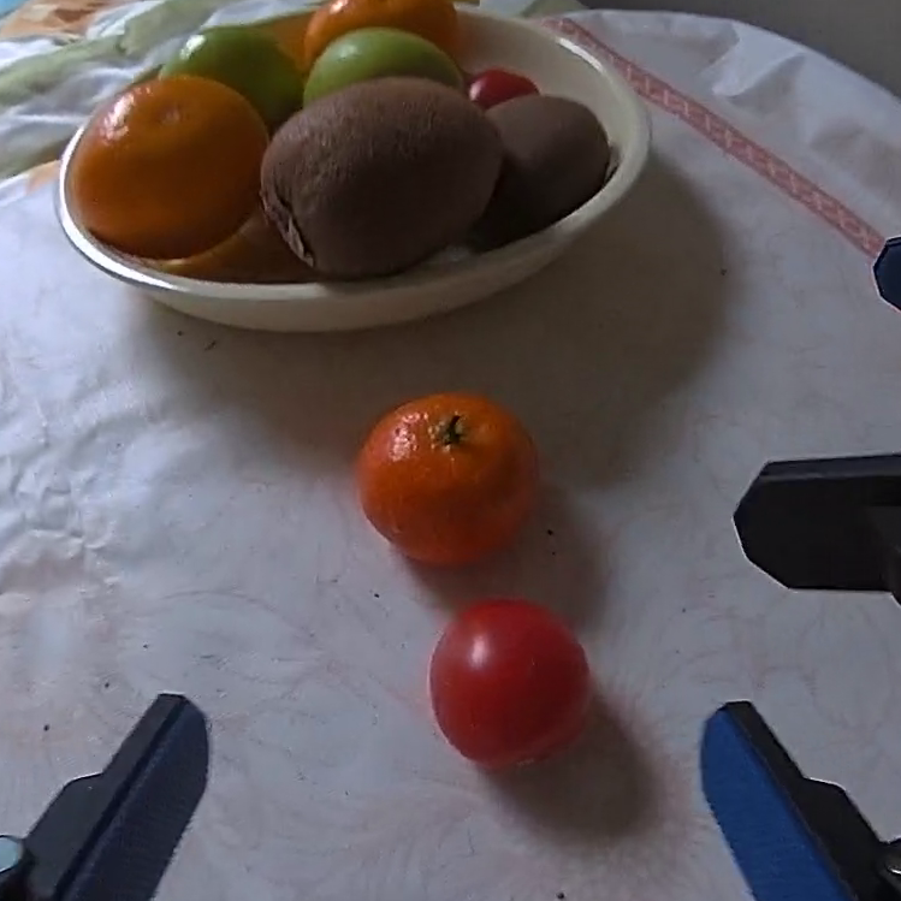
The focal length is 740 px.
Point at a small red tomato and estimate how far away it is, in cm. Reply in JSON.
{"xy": [510, 689], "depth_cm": 13.0}
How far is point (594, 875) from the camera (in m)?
0.132
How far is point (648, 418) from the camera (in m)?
0.189
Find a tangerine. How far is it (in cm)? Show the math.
Pixel: (450, 467)
Edges: (356, 479), (538, 479)
Size in the image = 538 − 356 = 182 px
True size ≈ 3.8 cm
Depth = focal length × true size ÷ size in the image = 740 × 3.8 ÷ 182 = 15.5 cm
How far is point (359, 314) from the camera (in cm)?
17.7
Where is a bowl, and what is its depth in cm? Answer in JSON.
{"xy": [544, 54], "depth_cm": 24.8}
